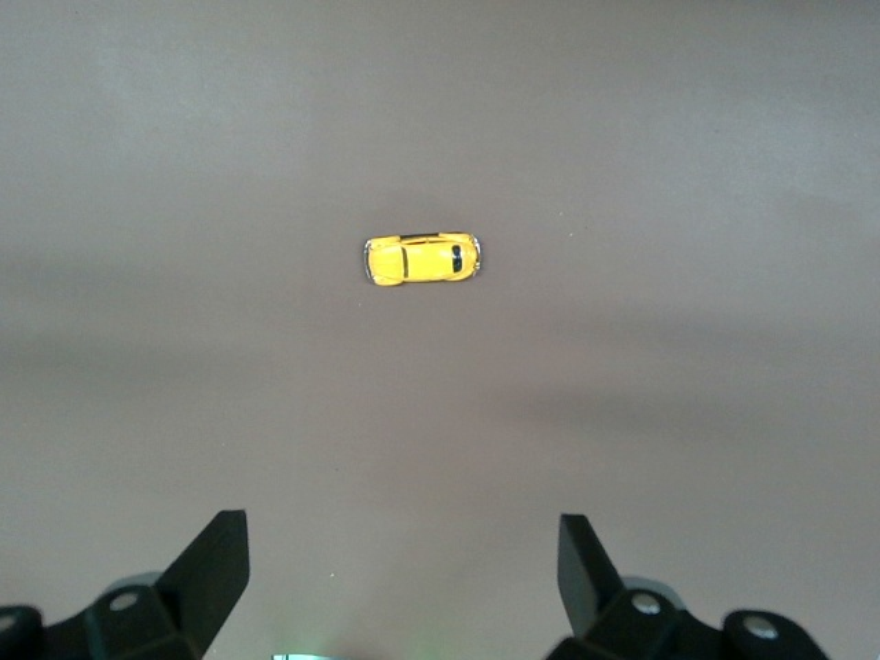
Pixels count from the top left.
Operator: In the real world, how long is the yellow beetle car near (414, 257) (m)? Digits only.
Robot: 0.11
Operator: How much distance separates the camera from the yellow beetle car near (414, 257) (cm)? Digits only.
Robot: 50
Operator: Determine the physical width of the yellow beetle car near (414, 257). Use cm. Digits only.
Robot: 5
